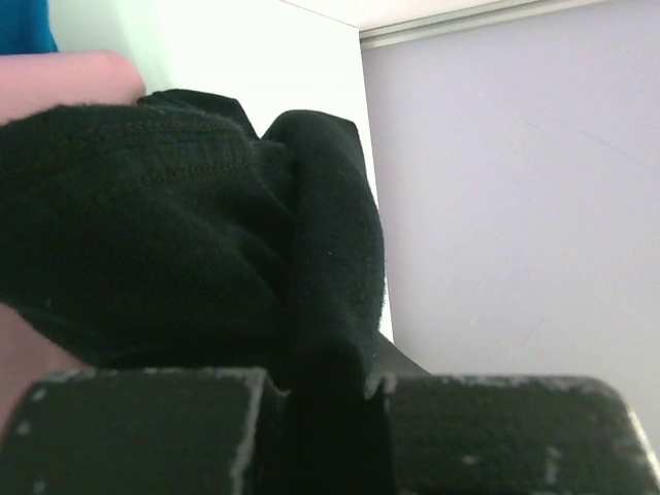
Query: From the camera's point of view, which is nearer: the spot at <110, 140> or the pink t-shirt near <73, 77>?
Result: spot at <110, 140>
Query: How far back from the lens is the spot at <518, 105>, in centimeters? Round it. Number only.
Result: 69
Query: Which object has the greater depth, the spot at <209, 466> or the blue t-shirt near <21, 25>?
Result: blue t-shirt near <21, 25>
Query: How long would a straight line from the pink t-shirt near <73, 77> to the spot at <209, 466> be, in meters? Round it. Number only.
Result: 0.17
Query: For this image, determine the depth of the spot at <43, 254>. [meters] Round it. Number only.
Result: 0.09
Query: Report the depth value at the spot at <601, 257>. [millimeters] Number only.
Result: 740
